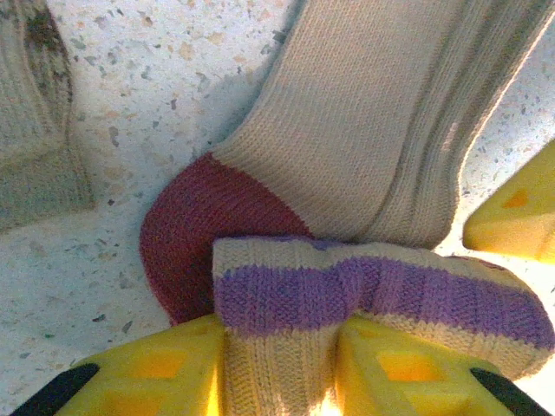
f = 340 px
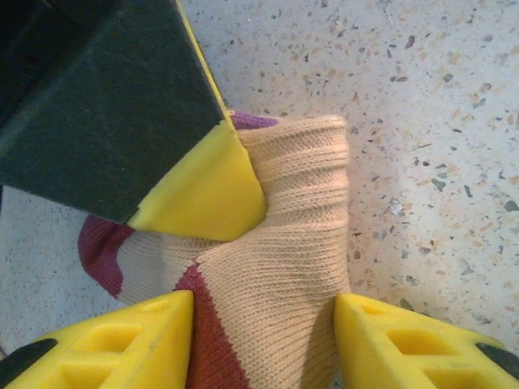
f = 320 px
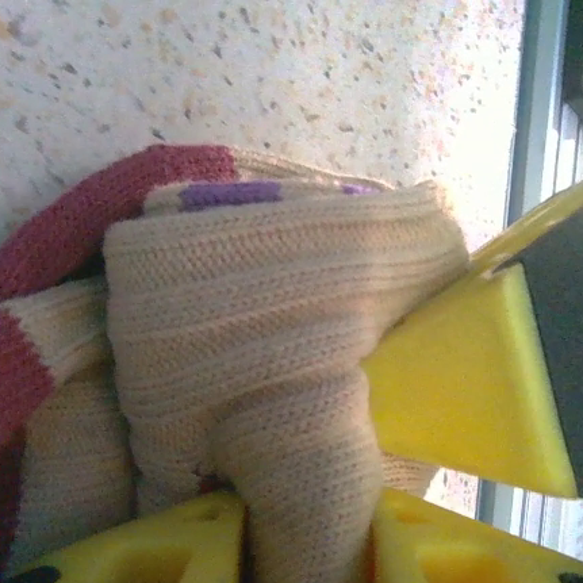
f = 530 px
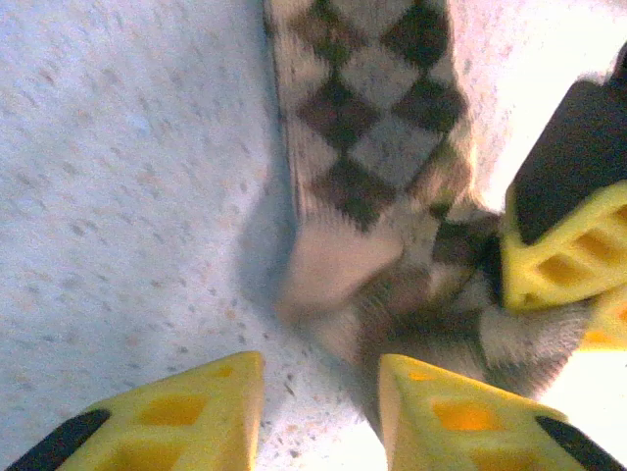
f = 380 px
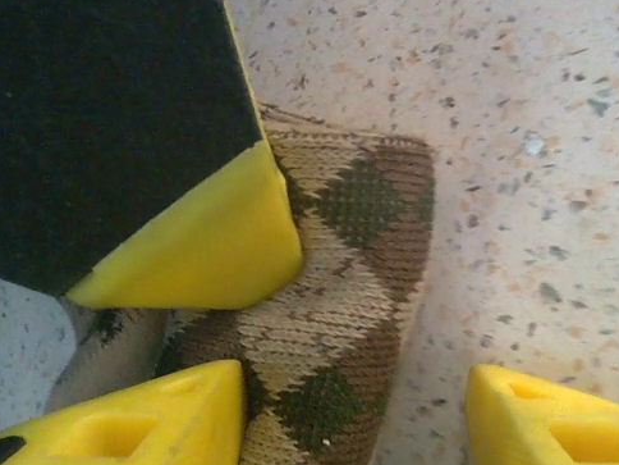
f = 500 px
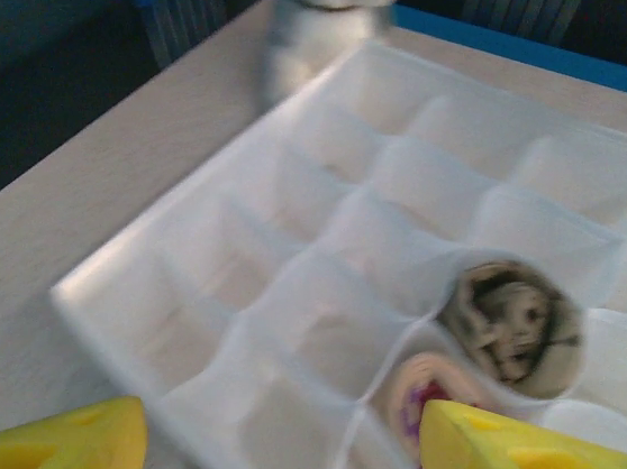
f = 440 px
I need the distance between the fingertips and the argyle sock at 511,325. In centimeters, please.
19.2
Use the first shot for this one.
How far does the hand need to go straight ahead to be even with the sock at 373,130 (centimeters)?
4.4
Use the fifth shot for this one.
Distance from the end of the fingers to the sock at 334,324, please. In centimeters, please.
1.3
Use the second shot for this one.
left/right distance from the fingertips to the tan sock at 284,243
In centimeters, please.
right 0.5
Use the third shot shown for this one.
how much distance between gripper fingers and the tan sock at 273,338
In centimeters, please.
3.7
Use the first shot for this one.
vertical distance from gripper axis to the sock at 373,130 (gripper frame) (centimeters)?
up 4.5
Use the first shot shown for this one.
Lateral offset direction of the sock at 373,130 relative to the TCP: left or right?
right
